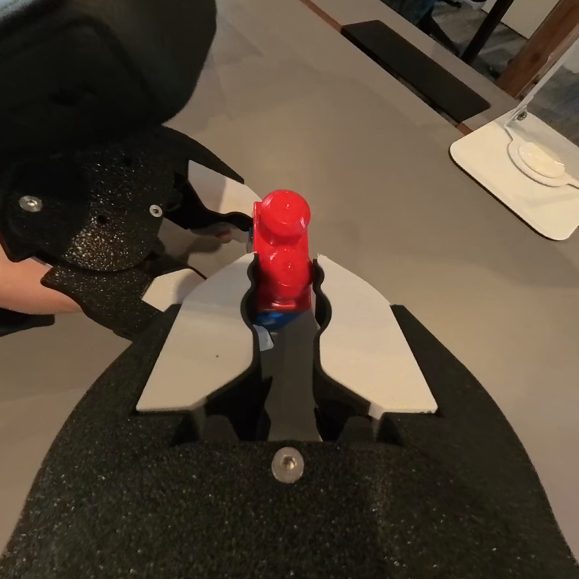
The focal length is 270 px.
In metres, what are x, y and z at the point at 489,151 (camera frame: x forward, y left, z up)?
(0.344, -0.260, 0.180)

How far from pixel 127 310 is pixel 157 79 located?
0.093 meters

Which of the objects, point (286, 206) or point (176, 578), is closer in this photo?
point (176, 578)

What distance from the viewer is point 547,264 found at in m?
0.283

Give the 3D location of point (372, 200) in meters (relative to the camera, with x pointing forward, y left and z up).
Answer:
(0.274, -0.085, 0.093)

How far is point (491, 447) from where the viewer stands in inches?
2.21

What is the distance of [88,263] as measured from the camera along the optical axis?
4.02 inches

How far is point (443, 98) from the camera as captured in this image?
1.266ft

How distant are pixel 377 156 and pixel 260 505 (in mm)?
338

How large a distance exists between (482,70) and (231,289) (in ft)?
9.902

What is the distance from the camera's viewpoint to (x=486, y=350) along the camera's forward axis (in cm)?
22.7

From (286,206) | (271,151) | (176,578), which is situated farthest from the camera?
(271,151)

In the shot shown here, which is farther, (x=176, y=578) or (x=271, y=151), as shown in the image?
(x=271, y=151)

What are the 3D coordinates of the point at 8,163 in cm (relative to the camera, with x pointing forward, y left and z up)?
(7.1, 7.6, 3.5)

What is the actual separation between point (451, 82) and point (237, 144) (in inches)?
15.01

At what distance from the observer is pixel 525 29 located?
2482 mm

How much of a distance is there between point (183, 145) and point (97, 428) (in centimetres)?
13.7

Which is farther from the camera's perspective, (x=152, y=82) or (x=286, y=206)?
(x=286, y=206)

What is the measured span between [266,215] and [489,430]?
11.7 centimetres

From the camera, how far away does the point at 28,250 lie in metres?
0.094

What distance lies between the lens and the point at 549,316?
10.02 inches

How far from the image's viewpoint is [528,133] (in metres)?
0.373

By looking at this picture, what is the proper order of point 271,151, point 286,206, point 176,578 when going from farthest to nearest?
point 271,151
point 286,206
point 176,578
